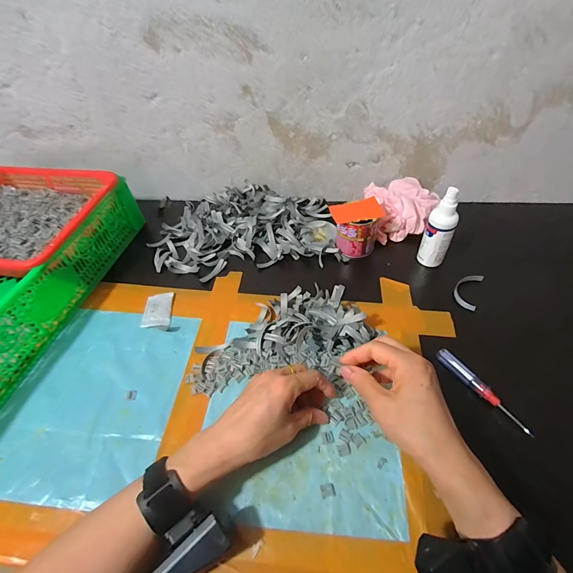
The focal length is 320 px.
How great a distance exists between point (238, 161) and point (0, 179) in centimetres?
44.7

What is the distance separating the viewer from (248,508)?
0.318m

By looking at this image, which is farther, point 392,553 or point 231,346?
point 231,346

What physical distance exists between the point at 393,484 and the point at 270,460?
0.127 meters

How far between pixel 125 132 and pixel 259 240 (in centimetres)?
32.5

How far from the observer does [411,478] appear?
32.7 centimetres

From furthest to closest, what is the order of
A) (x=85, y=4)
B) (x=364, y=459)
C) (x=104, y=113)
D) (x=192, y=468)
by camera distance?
(x=104, y=113), (x=85, y=4), (x=364, y=459), (x=192, y=468)

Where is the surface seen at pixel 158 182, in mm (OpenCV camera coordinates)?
(-271, -220, 685)

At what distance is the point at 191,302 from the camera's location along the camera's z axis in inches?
19.75

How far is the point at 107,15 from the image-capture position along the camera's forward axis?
479 mm

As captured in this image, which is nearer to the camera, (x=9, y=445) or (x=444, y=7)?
(x=9, y=445)

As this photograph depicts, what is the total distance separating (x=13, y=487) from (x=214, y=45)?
2.033 feet

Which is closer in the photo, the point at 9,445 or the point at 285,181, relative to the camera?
the point at 9,445

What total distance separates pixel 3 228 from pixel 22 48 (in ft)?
0.972

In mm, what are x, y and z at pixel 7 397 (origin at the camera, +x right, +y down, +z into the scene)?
(-355, 141, 412)

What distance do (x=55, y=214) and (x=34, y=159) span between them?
21.9cm

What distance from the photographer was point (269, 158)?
61.2 cm

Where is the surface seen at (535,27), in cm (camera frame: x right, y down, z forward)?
(33.4, -34.6, 43.3)

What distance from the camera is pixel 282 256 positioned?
1.804ft

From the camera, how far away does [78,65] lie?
20.90 inches

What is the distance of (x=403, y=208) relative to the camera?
1.775 ft

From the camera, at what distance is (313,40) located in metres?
0.472

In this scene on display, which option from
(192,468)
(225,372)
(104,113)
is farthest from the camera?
(104,113)
